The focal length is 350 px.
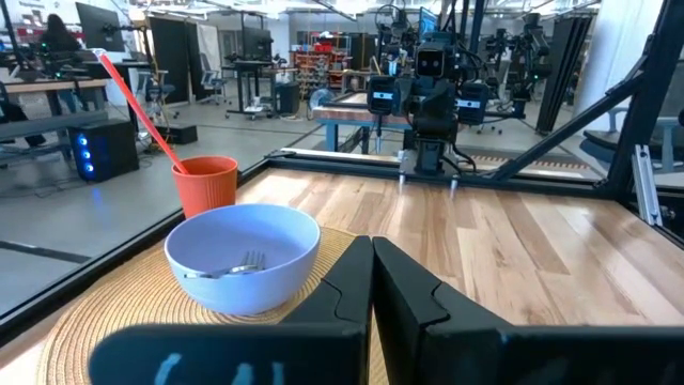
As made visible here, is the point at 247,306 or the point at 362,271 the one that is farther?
the point at 247,306

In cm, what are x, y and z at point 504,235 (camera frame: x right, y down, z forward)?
(25.7, 6.4, 55.3)

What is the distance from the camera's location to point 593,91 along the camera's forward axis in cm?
426.5

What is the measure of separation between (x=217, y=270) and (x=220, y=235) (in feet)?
0.135

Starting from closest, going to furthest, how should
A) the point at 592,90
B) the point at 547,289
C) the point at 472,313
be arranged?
the point at 472,313 < the point at 547,289 < the point at 592,90

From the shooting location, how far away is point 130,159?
3.528 meters

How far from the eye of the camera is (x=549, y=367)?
36 millimetres

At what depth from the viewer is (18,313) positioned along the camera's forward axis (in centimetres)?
33.3

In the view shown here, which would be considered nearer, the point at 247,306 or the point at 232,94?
the point at 247,306

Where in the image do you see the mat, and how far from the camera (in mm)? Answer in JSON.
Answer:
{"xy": [130, 312], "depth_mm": 354}

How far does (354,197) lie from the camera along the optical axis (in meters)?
0.686

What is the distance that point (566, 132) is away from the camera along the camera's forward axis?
0.716 meters

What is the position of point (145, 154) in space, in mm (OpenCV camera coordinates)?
(-2281, -473, 3945)

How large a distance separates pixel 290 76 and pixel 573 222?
16.430 feet

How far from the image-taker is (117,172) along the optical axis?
3.423 meters

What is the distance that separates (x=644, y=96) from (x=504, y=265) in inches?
19.46

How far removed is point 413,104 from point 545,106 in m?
3.797

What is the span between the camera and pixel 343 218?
592 millimetres
